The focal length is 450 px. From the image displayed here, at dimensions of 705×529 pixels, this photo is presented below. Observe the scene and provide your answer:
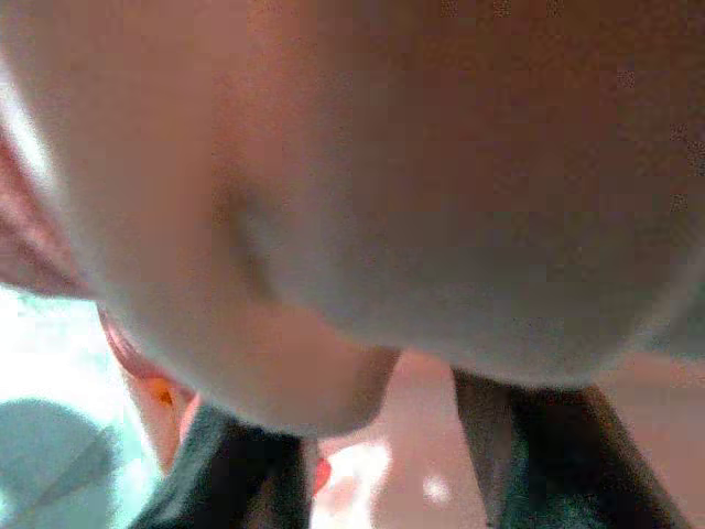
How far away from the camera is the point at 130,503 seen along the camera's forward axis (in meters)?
0.639

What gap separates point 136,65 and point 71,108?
11 millimetres

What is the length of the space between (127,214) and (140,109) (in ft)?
0.048

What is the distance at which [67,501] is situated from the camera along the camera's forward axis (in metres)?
0.619

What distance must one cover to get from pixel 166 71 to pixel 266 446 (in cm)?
5.5

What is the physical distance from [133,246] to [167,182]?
0.010 metres

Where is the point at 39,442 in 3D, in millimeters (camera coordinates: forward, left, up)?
(635, 453, -261)

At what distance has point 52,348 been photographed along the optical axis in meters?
0.686

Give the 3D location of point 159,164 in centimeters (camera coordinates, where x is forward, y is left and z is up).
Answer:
(6.3, 2.8, 1.4)

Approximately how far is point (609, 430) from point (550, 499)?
0.042ft

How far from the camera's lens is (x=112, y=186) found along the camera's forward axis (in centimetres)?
6.2

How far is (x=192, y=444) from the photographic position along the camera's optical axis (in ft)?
0.211

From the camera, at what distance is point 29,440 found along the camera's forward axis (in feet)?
2.074

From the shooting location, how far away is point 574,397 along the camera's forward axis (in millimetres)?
64

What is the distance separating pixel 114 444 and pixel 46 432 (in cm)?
9.3

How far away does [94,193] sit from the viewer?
0.201ft

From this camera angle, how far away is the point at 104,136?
0.062 meters

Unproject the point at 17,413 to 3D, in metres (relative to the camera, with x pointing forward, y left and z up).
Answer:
(0.639, 0.488, -0.221)
